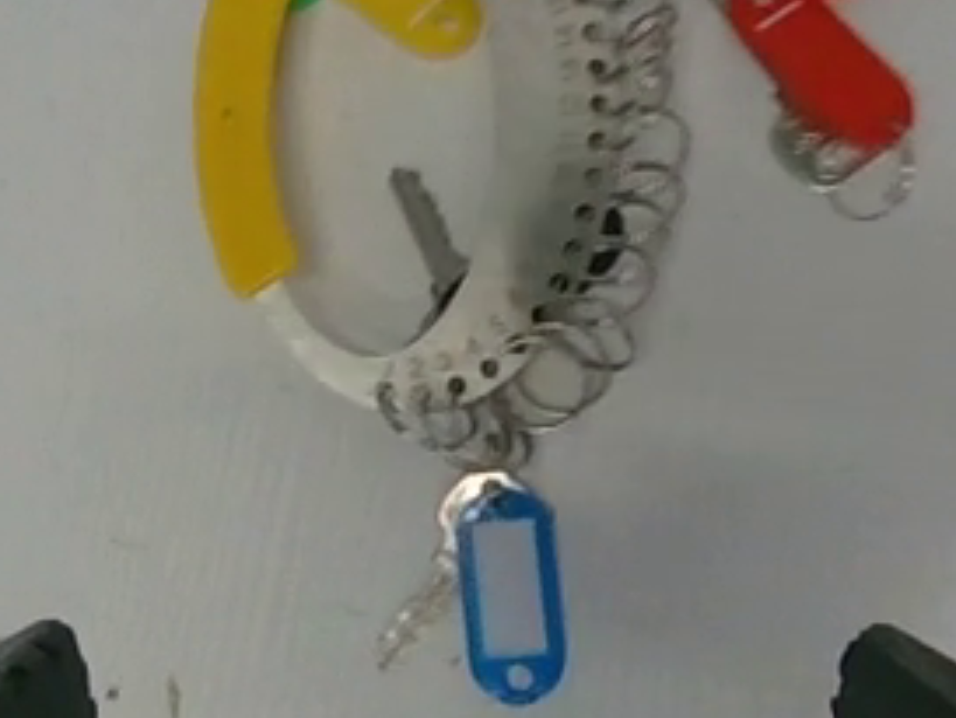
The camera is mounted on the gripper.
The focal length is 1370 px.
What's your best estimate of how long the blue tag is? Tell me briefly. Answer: That's around 4.9 cm.
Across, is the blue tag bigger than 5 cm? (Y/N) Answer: N
